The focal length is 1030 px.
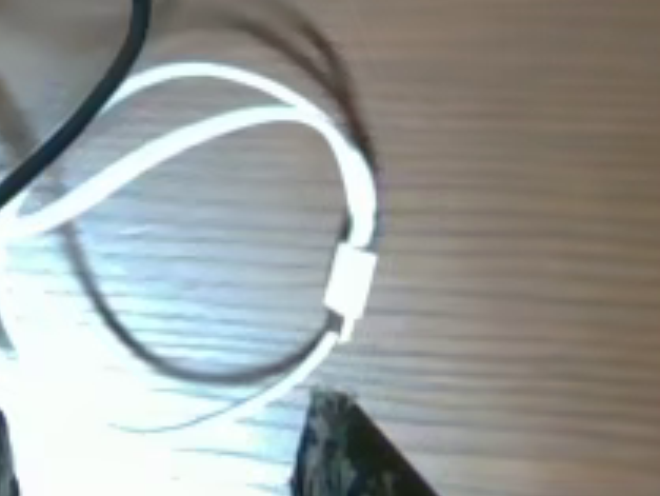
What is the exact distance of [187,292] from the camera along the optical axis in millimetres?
267

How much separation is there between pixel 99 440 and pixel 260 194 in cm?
8.0

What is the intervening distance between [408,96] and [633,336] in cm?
8.4

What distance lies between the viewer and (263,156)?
25.9cm

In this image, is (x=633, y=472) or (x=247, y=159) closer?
(x=247, y=159)

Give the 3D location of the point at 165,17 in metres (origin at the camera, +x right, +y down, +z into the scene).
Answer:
(-0.040, -0.057, 0.247)

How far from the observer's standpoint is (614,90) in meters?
0.262

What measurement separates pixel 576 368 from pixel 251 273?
0.282 feet

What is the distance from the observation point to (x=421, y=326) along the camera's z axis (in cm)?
27.5

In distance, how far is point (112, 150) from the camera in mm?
255

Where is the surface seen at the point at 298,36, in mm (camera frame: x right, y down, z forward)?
(-8, -52, 251)

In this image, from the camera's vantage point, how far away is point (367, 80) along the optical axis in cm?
25.6

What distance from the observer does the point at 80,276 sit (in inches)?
10.36

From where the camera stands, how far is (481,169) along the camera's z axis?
0.265 metres

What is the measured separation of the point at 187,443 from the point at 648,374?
4.69 inches

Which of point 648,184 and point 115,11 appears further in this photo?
point 648,184

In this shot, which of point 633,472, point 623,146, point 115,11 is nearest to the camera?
point 115,11

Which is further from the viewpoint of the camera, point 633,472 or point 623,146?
point 633,472

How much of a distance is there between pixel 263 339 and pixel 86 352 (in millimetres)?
47

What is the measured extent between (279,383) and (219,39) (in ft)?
0.299

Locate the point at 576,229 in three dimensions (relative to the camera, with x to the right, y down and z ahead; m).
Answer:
(0.059, -0.006, 0.271)

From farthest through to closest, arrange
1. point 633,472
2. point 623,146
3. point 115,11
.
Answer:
point 633,472 > point 623,146 > point 115,11

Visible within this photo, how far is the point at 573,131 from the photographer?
264 millimetres
